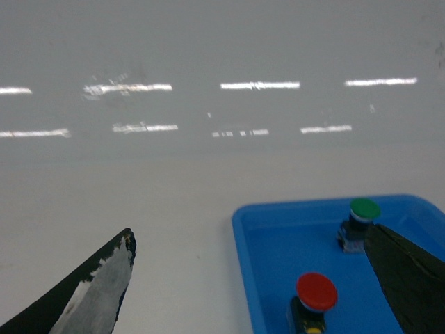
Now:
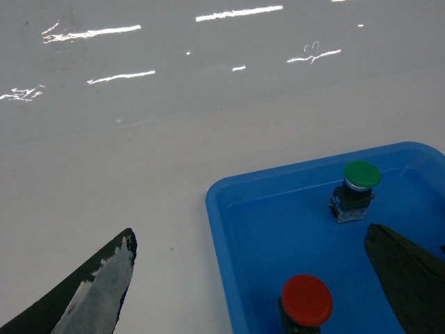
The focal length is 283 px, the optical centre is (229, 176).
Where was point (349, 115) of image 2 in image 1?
[356, 172]
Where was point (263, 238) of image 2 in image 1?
[278, 257]
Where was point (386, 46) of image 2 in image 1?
[389, 122]
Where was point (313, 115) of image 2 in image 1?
[325, 168]
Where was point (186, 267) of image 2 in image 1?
[210, 273]
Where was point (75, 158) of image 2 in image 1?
[118, 179]
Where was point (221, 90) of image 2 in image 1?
[247, 140]
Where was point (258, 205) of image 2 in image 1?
[274, 232]
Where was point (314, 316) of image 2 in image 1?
[323, 302]
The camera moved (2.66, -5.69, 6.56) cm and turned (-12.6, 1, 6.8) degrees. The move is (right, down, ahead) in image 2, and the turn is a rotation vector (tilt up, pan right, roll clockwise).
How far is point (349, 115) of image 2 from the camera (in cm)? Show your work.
In image 1: (356, 172)
Lens distortion: small
With the camera's turn undone = (356, 172) rotated by (12.6, -1, -6.8) degrees = (349, 94)
Parallax in y = 94 - 115 = -21 px
Pixels from centre = 94 - 176 = -82 px
Depth = (focal length · move down - pixels from centre · move ahead) / parallax = (283 · (-5.69) - (-82) · 6.56) / (-21) = (-1610.27 - (-537.92)) / (-21) = -1072.35 / (-21) = 51.1 cm
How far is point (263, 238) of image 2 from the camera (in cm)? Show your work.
In image 1: (278, 257)
Lens distortion: small
With the camera's turn undone = (278, 257) rotated by (12.6, -1, -6.8) degrees = (277, 187)
Parallax in y = 187 - 238 = -51 px
Pixels from centre = 187 - 176 = 11 px
Depth = (focal length · move down - pixels from centre · move ahead) / parallax = (283 · (-5.69) - 11 · 6.56) / (-51) = (-1610.27 - 72.16) / (-51) = -1682.43 / (-51) = 33.0 cm
